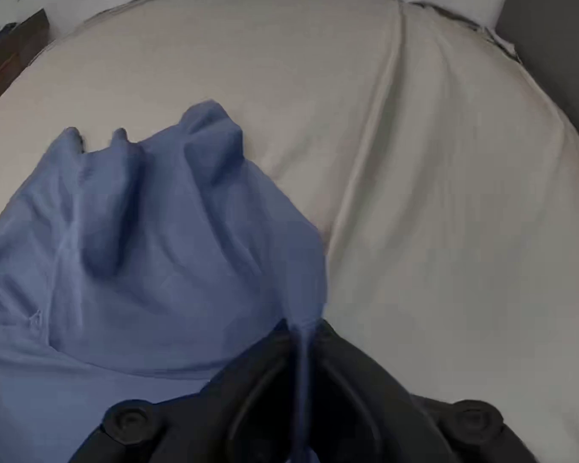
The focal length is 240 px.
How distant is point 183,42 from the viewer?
27.6 centimetres

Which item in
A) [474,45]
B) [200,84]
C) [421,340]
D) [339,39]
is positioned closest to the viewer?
[421,340]

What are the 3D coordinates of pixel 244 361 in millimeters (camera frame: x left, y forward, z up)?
(17, 78, -46)

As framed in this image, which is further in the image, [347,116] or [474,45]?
[474,45]

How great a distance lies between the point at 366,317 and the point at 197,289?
106mm

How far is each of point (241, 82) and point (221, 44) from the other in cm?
12.8

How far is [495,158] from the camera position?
182 millimetres

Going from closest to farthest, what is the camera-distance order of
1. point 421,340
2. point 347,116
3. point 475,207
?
point 421,340, point 475,207, point 347,116

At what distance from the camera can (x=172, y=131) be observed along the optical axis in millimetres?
184

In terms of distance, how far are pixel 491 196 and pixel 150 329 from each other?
28.8cm

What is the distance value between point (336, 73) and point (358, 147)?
118 millimetres

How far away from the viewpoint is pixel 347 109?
0.196 meters

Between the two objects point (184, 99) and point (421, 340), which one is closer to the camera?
point (421, 340)

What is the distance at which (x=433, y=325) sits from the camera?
0.388 ft

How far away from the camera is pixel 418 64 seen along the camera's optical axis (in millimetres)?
255

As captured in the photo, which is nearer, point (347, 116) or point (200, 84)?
point (347, 116)

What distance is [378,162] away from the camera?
0.169 m

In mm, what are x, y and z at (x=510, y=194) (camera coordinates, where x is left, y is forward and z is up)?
(-207, 163, 33)

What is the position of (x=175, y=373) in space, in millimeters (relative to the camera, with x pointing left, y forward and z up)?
(76, 131, -93)

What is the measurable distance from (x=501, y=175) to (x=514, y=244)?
77mm

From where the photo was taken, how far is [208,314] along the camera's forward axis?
14.3 cm

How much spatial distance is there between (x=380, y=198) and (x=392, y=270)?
0.050m

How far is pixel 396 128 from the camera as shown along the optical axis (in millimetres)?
187
